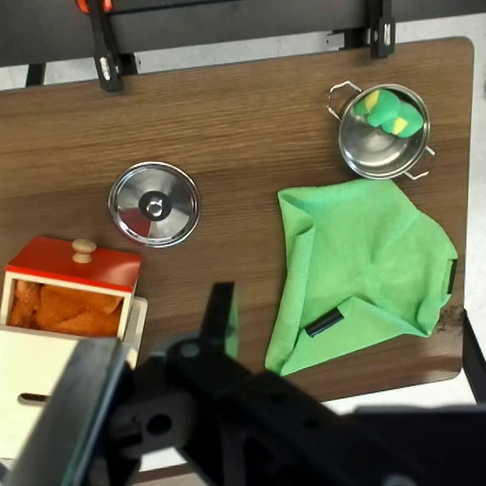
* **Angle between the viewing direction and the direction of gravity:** 23 degrees
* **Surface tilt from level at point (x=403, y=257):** 9 degrees
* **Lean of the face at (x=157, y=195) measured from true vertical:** 76 degrees
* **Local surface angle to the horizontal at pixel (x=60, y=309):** 40 degrees
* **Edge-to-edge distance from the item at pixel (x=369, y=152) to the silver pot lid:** 15.4 centimetres
